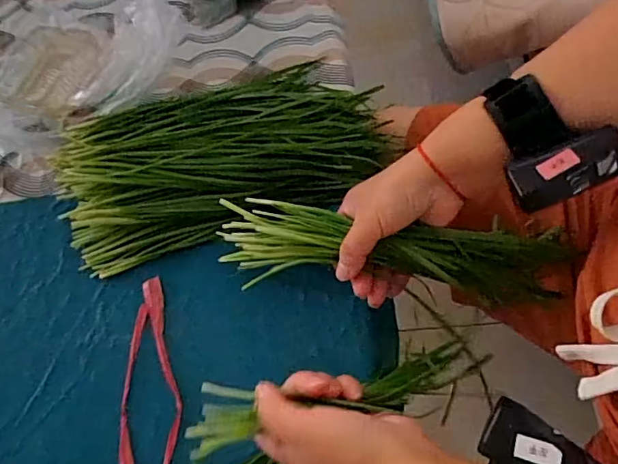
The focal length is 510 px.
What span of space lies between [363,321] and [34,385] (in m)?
0.312

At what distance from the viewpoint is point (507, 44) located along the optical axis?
657 millimetres

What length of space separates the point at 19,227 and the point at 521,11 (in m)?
0.629

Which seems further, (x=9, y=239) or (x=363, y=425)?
(x=9, y=239)

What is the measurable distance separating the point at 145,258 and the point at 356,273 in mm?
215

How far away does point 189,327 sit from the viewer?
48.4cm

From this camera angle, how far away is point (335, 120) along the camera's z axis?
516 millimetres

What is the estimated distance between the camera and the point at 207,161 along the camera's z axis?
48.7 cm

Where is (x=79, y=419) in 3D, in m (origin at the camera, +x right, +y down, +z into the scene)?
(-0.210, 0.171, 0.463)

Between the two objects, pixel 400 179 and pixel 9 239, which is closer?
pixel 400 179

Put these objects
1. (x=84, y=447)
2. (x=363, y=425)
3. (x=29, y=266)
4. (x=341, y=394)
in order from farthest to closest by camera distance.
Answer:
(x=29, y=266) > (x=84, y=447) > (x=341, y=394) > (x=363, y=425)

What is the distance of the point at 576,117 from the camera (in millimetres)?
338

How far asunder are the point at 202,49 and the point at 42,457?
446mm

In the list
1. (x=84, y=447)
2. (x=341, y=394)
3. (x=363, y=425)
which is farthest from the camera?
(x=84, y=447)

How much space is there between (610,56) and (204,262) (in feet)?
1.207

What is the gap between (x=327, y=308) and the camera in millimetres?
475

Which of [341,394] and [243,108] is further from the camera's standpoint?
[243,108]

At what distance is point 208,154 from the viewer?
48.9cm

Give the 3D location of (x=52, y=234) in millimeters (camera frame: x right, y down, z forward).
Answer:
(-262, 2, 517)

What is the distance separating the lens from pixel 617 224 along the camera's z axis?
1.156 feet

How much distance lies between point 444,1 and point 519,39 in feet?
0.432

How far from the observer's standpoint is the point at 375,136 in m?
0.513

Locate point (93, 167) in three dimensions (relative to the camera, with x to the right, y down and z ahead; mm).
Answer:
(-212, -63, 497)
